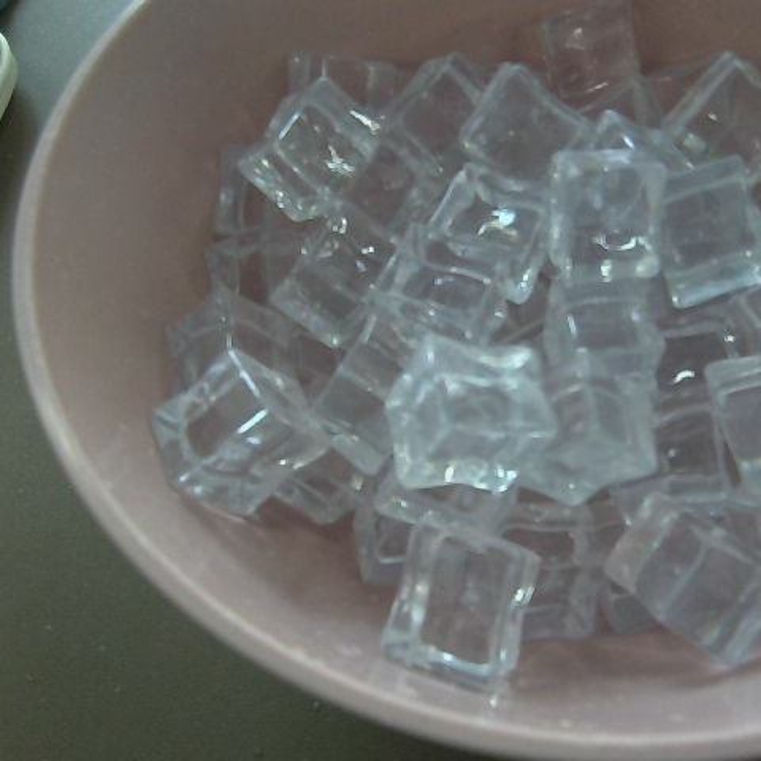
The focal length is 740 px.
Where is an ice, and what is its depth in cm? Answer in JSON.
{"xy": [462, 601], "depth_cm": 13.2}
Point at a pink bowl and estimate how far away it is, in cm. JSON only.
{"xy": [183, 80], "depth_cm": 16.4}
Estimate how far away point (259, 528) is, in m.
0.15
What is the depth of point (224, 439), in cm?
14.1
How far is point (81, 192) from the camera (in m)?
0.14
